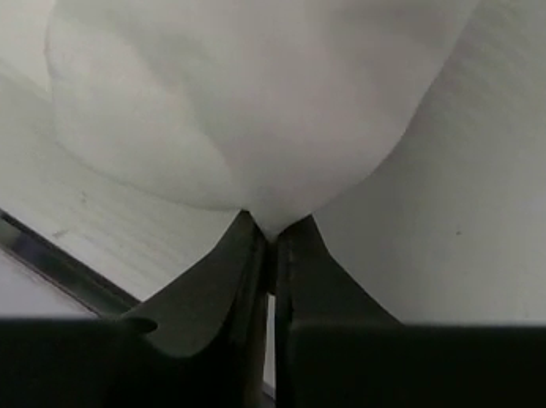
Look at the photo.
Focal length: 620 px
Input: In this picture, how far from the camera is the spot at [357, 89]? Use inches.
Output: 5.3
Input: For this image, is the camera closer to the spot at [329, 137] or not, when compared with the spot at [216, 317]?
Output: nope
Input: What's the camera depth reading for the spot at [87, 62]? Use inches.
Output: 5.6
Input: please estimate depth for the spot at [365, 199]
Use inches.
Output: 6.2
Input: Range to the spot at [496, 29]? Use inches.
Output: 5.0
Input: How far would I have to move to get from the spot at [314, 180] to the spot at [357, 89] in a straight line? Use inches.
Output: 0.9
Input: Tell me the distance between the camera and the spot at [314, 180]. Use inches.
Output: 5.6
